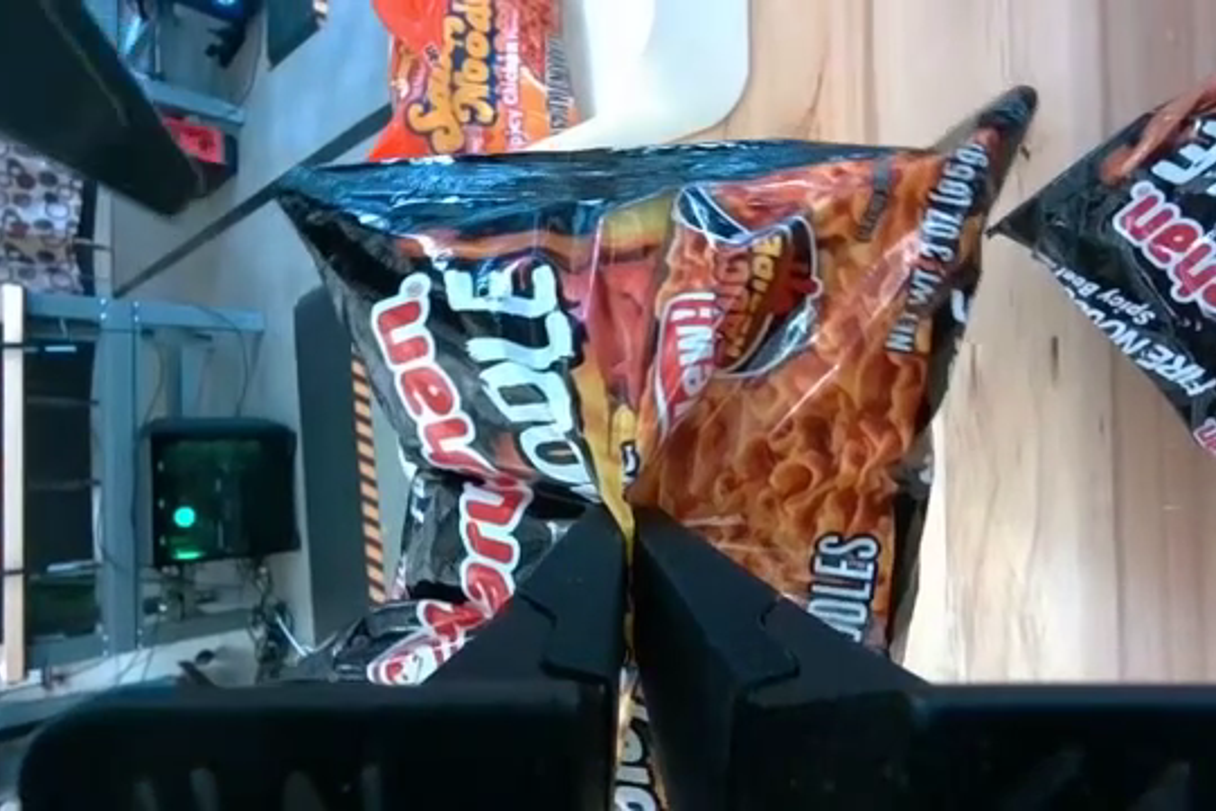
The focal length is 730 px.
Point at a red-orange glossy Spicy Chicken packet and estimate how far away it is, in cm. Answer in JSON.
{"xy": [483, 97], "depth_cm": 39.7}
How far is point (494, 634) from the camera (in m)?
0.067
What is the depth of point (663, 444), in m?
0.105
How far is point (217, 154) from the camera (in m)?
2.800
